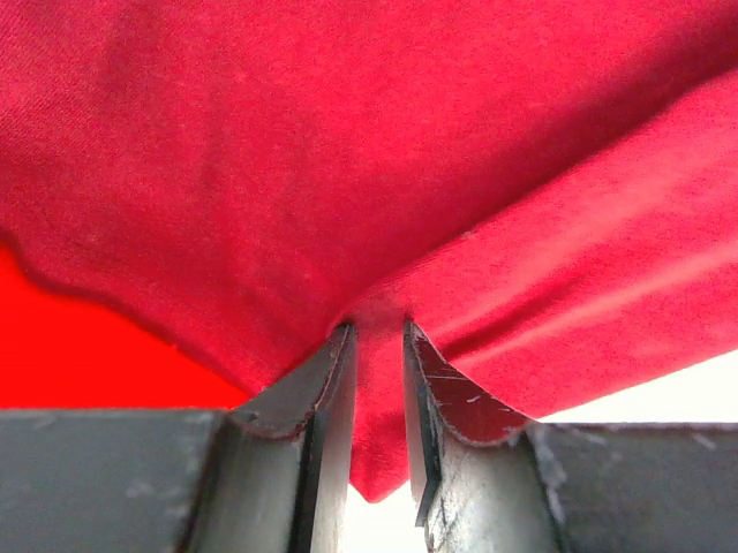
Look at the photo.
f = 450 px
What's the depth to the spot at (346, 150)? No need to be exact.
Around 12 cm.
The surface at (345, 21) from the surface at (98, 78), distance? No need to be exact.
Around 7 cm.
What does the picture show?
A close-up of creased red fabric at the tips of two dark gripper jaws, with a bright red area at the left and a white surface below.
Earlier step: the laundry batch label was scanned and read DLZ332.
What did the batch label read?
The batch label read DLZ332.
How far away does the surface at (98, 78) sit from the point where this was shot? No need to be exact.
Around 11 cm.
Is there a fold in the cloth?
Yes, there is.
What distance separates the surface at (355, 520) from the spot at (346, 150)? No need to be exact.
Around 24 cm.
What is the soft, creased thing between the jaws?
A piece of red fabric
